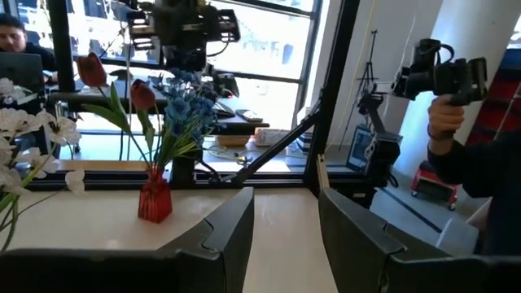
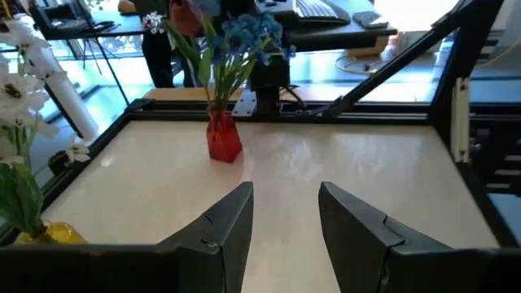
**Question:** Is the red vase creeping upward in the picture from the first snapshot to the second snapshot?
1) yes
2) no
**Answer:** 1)

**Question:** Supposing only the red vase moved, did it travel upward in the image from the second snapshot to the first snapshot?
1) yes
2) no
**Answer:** 2)

